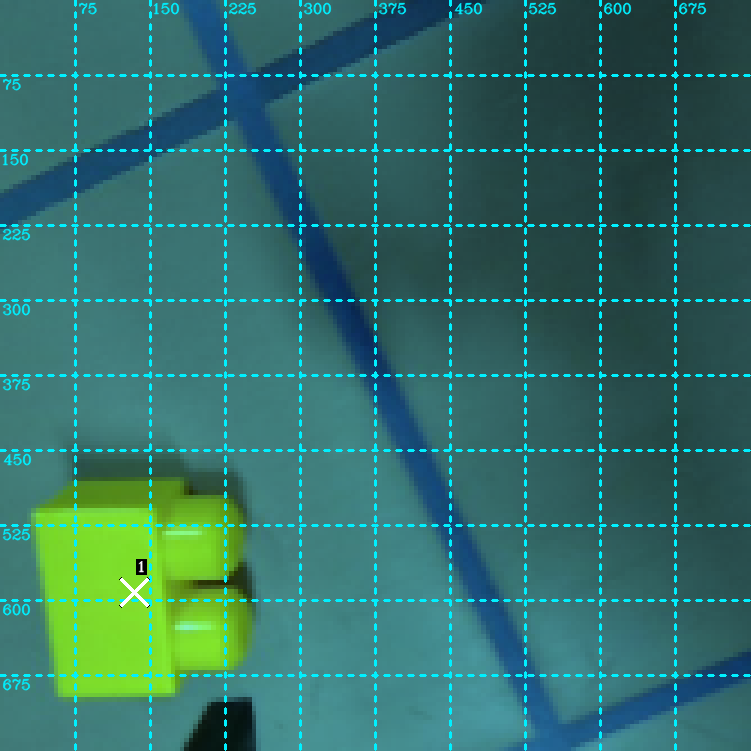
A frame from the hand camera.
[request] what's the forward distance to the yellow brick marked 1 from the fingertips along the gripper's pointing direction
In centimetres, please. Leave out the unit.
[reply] 10.0
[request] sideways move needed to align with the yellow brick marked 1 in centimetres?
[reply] left 11.0
